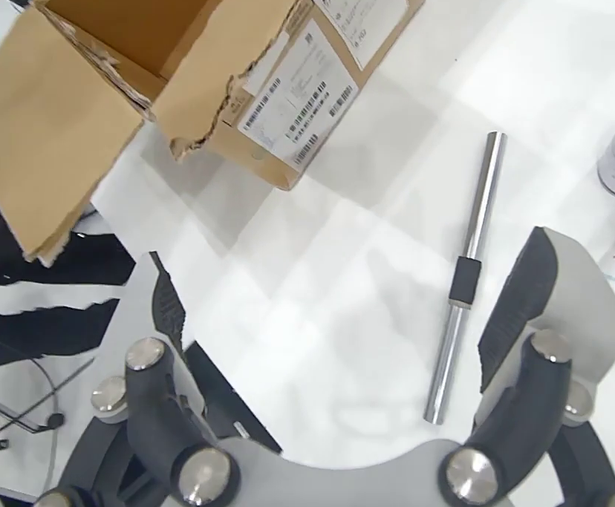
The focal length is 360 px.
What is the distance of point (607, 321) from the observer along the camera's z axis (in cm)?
7.2

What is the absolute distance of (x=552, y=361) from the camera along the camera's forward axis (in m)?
0.066

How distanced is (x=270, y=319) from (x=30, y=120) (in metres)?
0.257

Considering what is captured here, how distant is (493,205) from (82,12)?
1.612ft

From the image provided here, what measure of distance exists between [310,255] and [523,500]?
242mm

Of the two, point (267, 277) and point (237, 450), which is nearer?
point (237, 450)

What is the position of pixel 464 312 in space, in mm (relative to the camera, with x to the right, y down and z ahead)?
(112, 46, 255)

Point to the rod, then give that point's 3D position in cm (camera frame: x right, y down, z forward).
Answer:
(473, 269), at (11.9, 1.5, 25.4)

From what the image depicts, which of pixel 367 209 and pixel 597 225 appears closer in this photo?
pixel 597 225

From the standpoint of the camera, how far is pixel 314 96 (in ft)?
0.980

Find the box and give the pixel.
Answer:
[189, 10]

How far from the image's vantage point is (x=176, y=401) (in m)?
0.078

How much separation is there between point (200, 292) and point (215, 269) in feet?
0.096

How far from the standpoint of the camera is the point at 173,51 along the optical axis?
49.2 centimetres

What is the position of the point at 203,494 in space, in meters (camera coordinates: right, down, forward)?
(-0.017, 0.040, 0.065)

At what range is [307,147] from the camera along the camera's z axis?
0.337m

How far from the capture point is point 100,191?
53.1 cm

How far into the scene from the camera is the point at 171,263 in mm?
438

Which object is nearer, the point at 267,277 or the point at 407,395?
the point at 407,395
